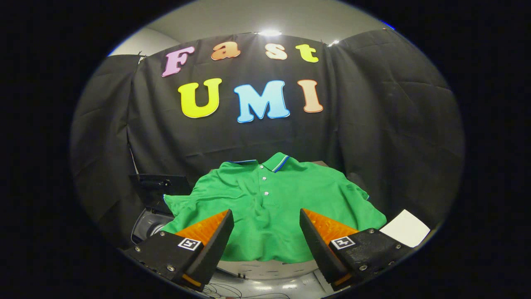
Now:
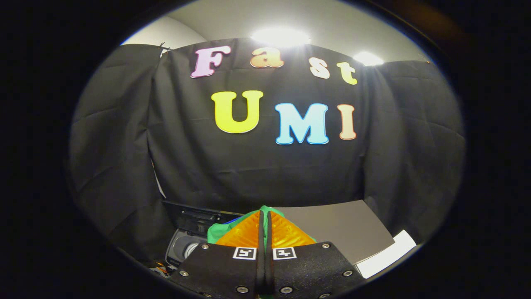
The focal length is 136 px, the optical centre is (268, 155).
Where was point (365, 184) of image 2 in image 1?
[344, 159]
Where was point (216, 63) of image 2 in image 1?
[182, 62]
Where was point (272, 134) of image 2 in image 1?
[234, 114]
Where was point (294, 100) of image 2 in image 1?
[252, 81]
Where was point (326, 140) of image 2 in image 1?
[287, 113]
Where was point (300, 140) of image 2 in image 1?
[260, 116]
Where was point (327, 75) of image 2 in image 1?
[284, 57]
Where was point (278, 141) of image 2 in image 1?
[239, 120]
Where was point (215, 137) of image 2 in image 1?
[182, 123]
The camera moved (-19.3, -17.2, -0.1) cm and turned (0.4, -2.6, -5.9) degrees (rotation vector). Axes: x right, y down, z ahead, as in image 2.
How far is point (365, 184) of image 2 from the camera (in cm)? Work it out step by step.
Match in image 1: (344, 159)
Lens distortion: too large to triangulate
Depth ≈ 89.9 cm
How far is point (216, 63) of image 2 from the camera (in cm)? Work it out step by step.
Match in image 1: (182, 62)
Lens distortion: too large to triangulate
Depth ≈ 66.7 cm
